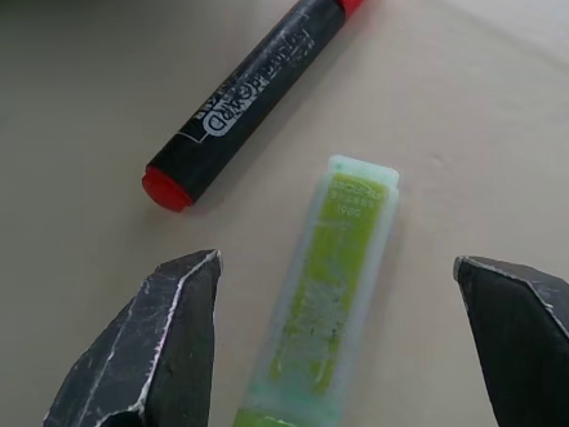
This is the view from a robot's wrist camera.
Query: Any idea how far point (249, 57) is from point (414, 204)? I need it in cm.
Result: ~7.2 centimeters
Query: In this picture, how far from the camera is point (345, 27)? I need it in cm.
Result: Roughly 18.3 centimeters from the viewpoint.
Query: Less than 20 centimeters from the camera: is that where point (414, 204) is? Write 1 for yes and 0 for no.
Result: 1
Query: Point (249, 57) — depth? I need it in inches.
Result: Looks like 6.6 inches.
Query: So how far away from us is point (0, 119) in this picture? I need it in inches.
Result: About 6.6 inches.
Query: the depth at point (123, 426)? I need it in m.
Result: Point (123, 426) sits about 0.058 meters away.
